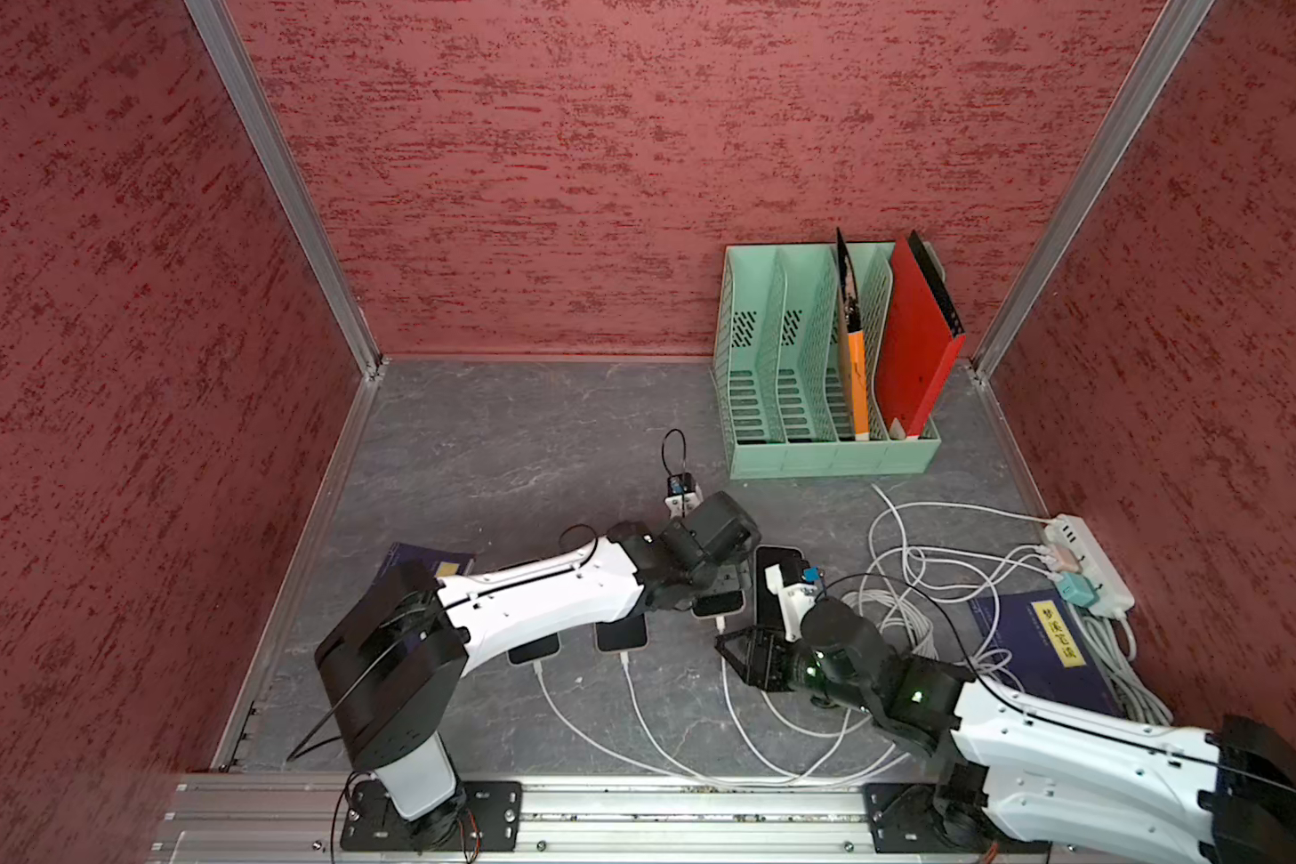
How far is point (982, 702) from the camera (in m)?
0.57
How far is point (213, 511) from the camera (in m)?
0.83
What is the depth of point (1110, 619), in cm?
91.9
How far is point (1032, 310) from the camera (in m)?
1.13
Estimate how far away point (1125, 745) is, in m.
0.49
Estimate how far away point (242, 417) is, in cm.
89.3
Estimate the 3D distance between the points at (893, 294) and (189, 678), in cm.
108.2
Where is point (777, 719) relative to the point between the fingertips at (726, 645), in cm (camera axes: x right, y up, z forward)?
6.7, -9.9, 1.4
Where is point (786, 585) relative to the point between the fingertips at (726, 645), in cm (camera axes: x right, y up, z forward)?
6.5, 8.8, -5.2
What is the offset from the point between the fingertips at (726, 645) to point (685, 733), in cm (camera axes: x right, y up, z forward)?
-5.1, -11.6, 1.1
